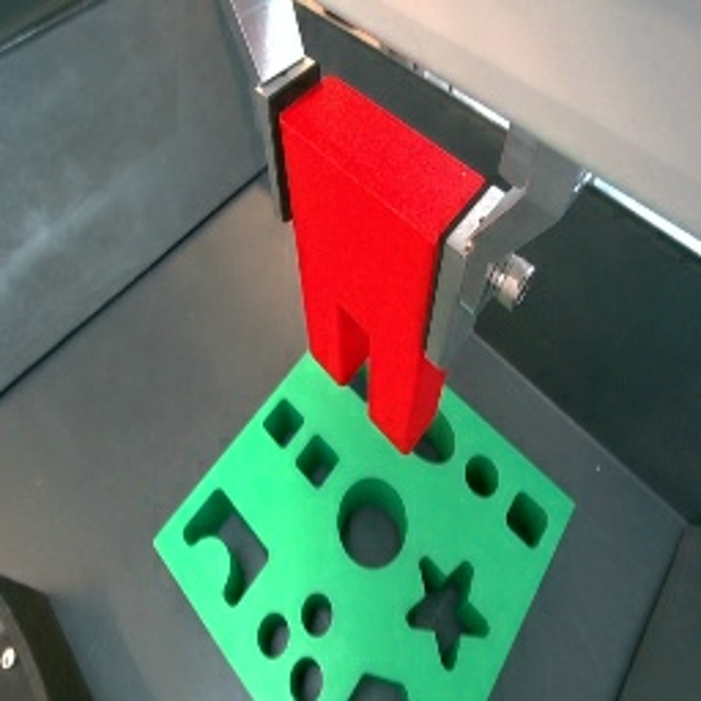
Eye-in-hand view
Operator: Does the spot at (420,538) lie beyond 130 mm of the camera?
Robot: Yes.
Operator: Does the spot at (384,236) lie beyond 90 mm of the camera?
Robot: Yes.
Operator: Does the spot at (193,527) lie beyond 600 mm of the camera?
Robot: No.
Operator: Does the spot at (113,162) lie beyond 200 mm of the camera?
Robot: Yes.
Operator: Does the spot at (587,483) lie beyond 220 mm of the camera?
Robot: Yes.
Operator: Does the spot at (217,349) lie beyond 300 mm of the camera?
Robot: Yes.
